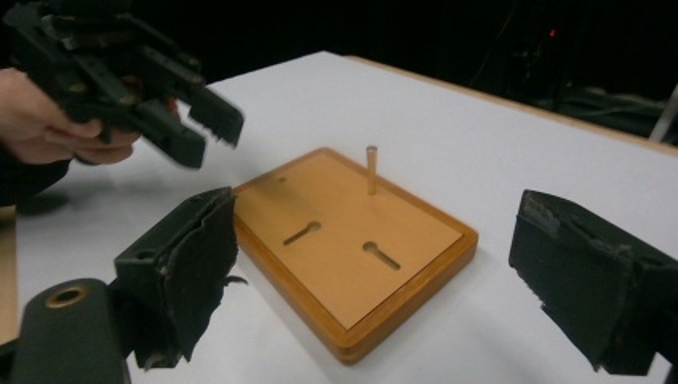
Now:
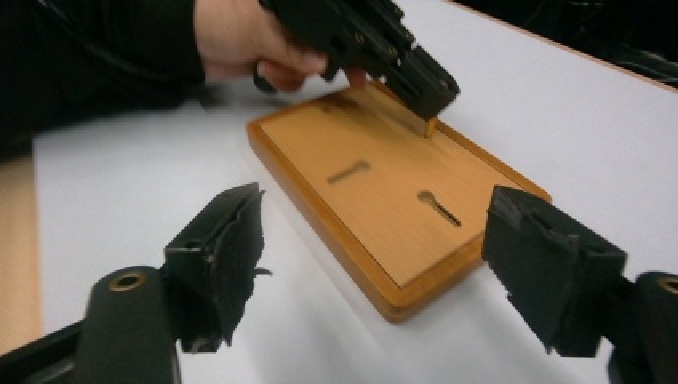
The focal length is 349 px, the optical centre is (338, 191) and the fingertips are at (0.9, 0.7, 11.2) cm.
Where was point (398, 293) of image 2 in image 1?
[346, 335]
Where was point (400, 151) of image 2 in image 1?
[347, 209]
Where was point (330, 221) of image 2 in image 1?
[284, 278]
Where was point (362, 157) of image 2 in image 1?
[314, 218]
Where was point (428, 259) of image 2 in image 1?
[371, 302]
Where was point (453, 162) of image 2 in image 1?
[393, 213]
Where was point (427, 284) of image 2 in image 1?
[371, 324]
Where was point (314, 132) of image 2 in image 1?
[272, 199]
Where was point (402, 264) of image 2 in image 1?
[348, 309]
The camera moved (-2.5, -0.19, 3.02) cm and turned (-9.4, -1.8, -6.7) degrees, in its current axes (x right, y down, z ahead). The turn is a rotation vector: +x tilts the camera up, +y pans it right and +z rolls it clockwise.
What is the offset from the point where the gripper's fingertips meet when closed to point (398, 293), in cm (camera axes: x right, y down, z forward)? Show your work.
In image 1: (346, 335)
Lens distortion: small
Without the rotation = (346, 335) rotated by (9.4, 1.8, 6.7) degrees = (344, 272)
Shift in x = 344 - 398 = -54 px
Pixels from centre = 344 - 338 = 6 px
Depth = (focal length * move right - pixels from centre * move ahead) / shift = (349 * (-2.5) - 6 * 3.02) / (-54) = (-872.5 - 18.12) / (-54) = -890.62 / (-54) = 16.5 cm
Right of the camera = (x - centre x) * depth / focal length = (398 - 338) * 16.5 / 349 = 2.8 cm
Down from the camera = (y - centre y) * depth / focal length = (293 - 191) * 16.5 / 349 = 4.8 cm
From the fingertips = (right, down, depth) - fingertips = (2.8, 4.8, 16.5) - (0.9, 0.7, 11.2) = (1.9, 4.1, 5.3) cm
Between the fingers? no
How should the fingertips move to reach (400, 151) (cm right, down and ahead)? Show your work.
In image 1: (347, 209)
Lens distortion: small
Without the rotation = (347, 209) rotated by (9.4, 1.8, 6.7) degrees = (359, 153)
Shift in x = 359 - 400 = -41 px
Pixels from centre = 359 - 338 = 21 px
Depth = (focal length * move right - pixels from centre * move ahead) / shift = (349 * (-2.5) - 21 * 3.02) / (-41) = (-872.5 - 63.42) / (-41) = -935.92 / (-41) = 22.8 cm
Right of the camera = (x - centre x) * depth / focal length = (400 - 338) * 22.8 / 349 = 4.1 cm
Down from the camera = (y - centre y) * depth / focal length = (151 - 191) * 22.8 / 349 = -2.6 cm
From the fingertips = (right, down, depth) - fingertips = (4.1, -2.6, 22.8) - (0.9, 0.7, 11.2) = (3.2, -3.3, 11.6) cm
Between the fingers? no
